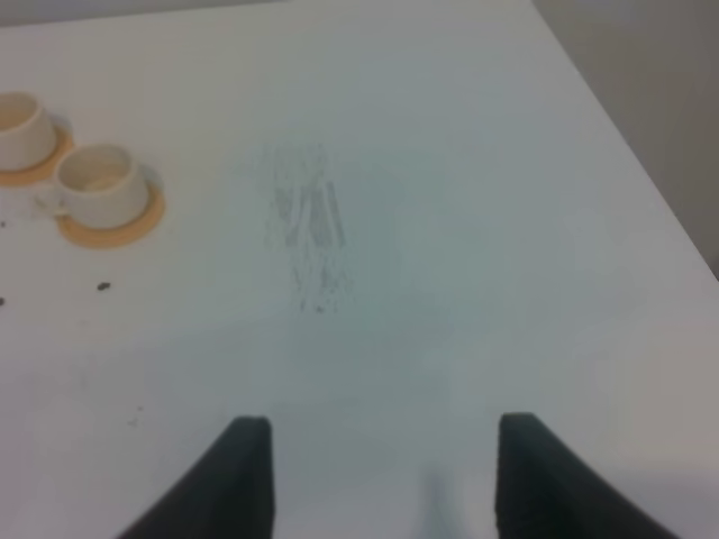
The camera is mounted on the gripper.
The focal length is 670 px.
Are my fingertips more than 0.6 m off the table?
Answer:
No.
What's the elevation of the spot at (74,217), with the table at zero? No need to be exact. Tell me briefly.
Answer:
Relative to the table, the height of the spot at (74,217) is 0.02 m.
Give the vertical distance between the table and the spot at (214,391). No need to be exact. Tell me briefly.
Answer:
The spot at (214,391) is 0.00 m above the table.
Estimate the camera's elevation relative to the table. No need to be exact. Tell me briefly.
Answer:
The camera is 0.35 m above the table.
